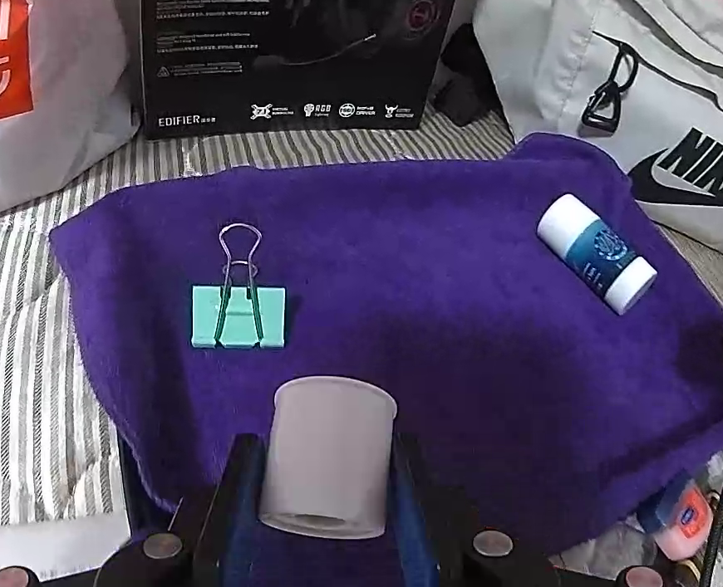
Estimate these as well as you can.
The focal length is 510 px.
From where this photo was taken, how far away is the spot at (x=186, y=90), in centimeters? 30.3 centimeters
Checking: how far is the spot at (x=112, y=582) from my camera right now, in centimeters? 5.9 centimeters
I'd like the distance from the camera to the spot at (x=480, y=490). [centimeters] 19.8 centimeters
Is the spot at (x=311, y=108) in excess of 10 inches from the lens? Yes
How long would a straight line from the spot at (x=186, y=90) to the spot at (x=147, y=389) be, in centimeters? 21.5 centimeters
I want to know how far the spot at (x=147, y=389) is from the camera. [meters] 0.177 meters
